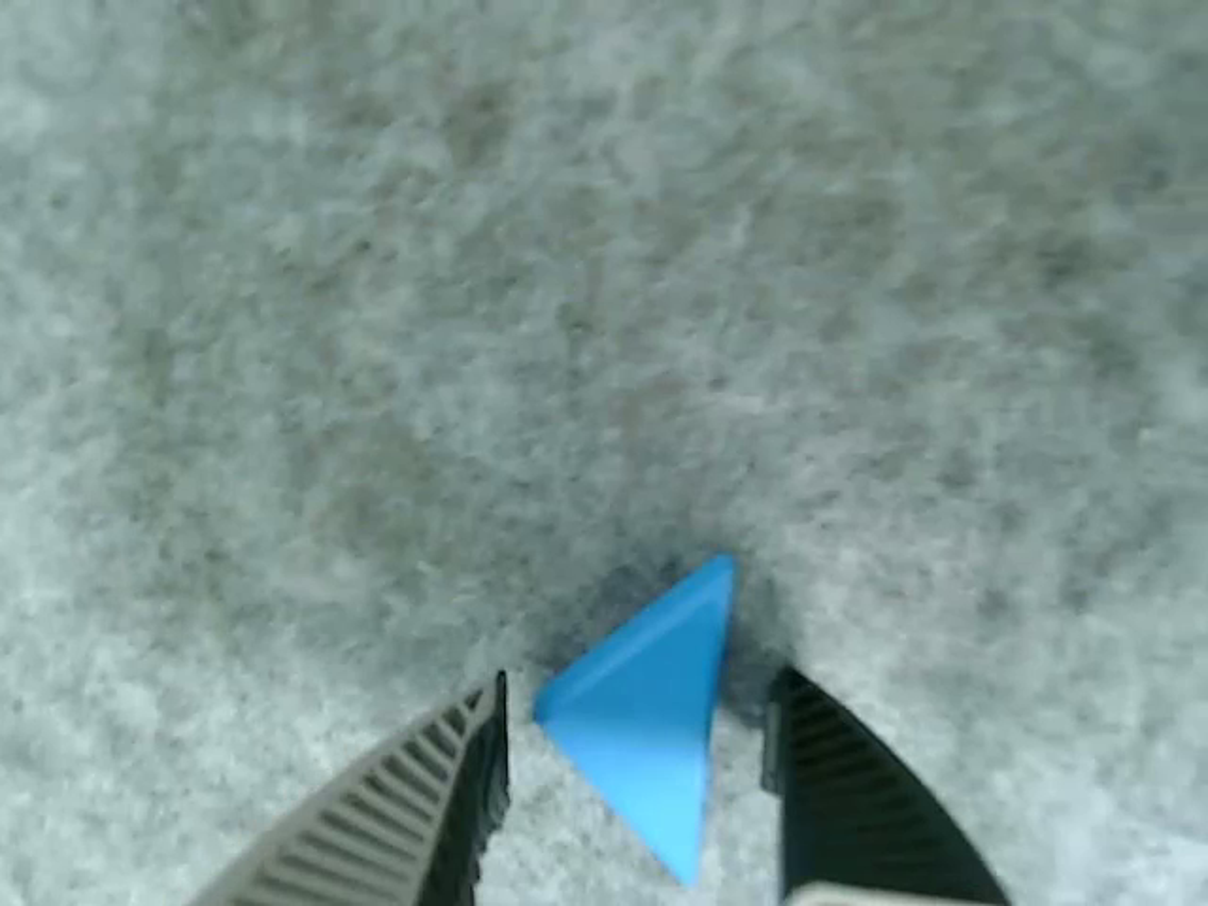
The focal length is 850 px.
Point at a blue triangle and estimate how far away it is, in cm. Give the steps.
Location: (627, 712)
Endpoints: (539, 698), (711, 719)
Size in pixels = √((711 - 539)² + (719 - 698)²) = 173 px
Actual size ≈ 2.4 cm
Distance from the camera = focal length · actual size / size in pixels = 850 · 2.4 / 173 = 11.8 cm
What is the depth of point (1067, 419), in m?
0.105
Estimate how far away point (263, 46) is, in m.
0.096
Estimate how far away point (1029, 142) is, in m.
0.095
